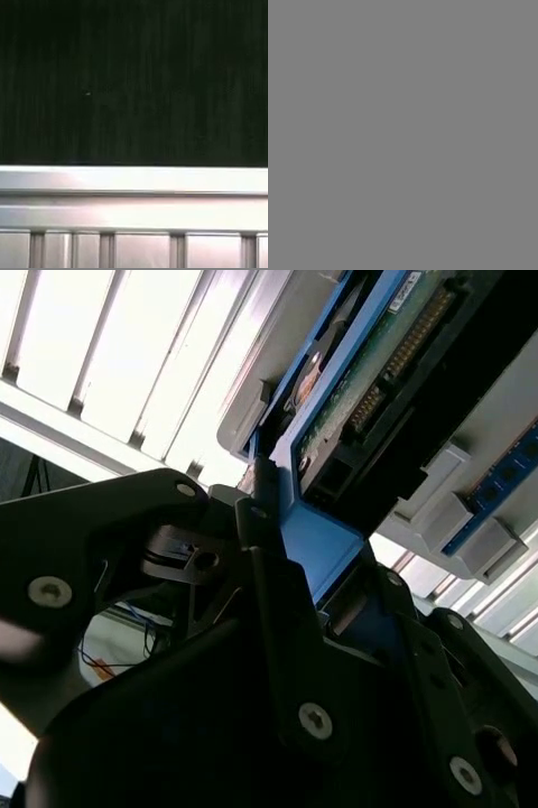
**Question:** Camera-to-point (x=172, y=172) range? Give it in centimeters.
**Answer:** 28.2

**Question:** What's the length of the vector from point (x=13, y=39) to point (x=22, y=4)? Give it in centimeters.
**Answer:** 7.8

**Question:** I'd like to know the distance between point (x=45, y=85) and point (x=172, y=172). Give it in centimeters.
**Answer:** 86.1

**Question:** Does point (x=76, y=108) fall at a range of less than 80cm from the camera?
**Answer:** Nope

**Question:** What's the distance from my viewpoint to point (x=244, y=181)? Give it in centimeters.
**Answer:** 28.0

